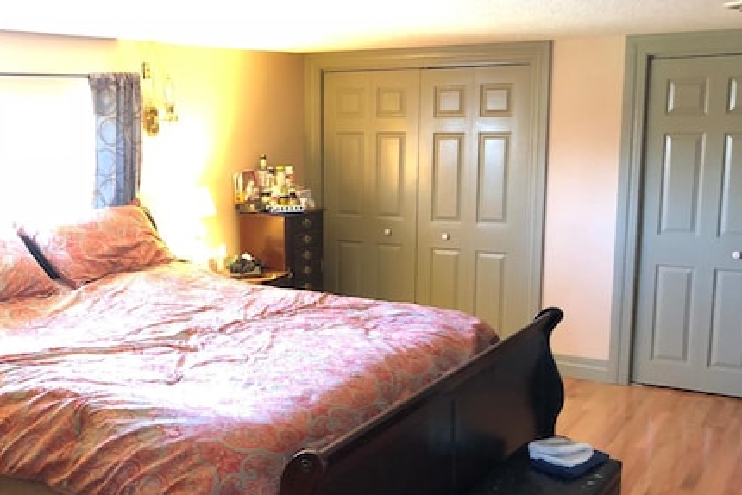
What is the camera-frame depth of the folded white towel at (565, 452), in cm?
307.8
